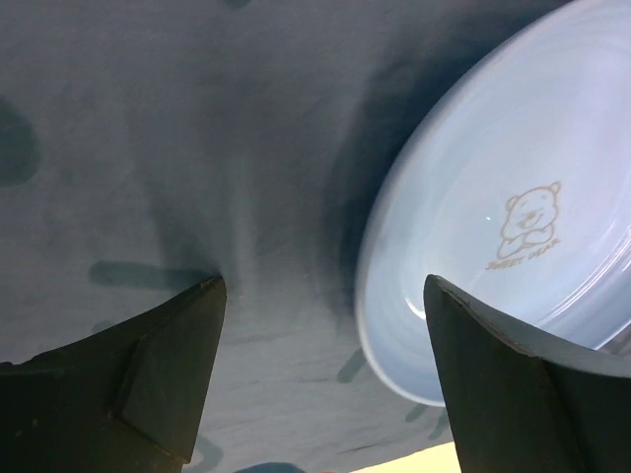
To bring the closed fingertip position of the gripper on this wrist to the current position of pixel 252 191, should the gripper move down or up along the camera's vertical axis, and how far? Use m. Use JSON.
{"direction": "up", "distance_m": 0.035}

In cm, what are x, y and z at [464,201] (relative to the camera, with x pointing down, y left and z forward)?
(-1.5, -6.1, 16.4)

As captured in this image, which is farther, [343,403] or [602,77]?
[343,403]

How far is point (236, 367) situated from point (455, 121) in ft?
0.448

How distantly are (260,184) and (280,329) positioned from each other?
69 mm

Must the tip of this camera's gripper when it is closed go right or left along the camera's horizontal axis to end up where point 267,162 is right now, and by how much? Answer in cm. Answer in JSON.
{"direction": "left", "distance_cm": 1.9}

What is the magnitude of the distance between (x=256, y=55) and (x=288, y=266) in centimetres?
7.7

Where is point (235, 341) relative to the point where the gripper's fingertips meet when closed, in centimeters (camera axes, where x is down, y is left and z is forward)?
(2.6, 3.8, 1.6)

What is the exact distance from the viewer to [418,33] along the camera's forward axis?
0.411 feet

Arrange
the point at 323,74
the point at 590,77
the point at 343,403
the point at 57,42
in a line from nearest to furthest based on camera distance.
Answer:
the point at 57,42 < the point at 323,74 < the point at 590,77 < the point at 343,403

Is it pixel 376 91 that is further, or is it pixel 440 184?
pixel 440 184

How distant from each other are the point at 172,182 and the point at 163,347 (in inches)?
2.15

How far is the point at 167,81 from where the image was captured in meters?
0.110

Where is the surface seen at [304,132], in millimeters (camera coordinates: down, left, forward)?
(-35, 5, 129)

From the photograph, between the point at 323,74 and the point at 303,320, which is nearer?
the point at 323,74

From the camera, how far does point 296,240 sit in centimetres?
14.9

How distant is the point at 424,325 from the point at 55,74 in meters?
0.176

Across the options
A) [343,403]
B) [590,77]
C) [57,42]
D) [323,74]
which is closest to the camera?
[57,42]

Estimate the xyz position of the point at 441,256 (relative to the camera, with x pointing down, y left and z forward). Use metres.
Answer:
(0.009, -0.055, 0.176)

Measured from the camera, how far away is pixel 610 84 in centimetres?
15.6

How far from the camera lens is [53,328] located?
0.449ft

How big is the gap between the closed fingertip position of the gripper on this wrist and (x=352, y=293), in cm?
2.7

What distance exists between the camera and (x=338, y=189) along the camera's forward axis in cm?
14.3

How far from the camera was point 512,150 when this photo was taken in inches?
6.21

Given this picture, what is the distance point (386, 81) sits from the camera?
12.9 cm

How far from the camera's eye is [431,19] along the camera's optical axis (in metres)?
0.124
